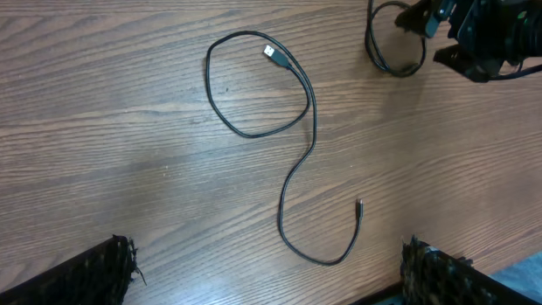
silvery plug visible? True or false? true
